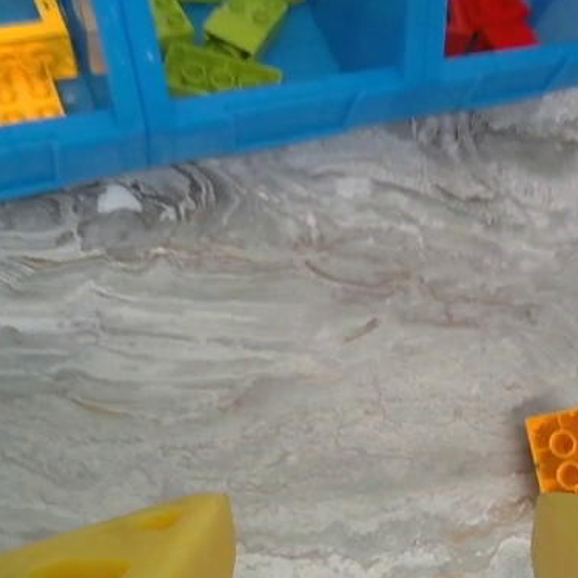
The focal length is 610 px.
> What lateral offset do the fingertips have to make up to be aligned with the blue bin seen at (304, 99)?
The lateral shift required before the jaws line up with the blue bin seen at (304, 99) is 4.1cm to the left.
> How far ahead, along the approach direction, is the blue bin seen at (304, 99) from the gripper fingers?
The axial distance from the jaws to the blue bin seen at (304, 99) is 26.2cm.
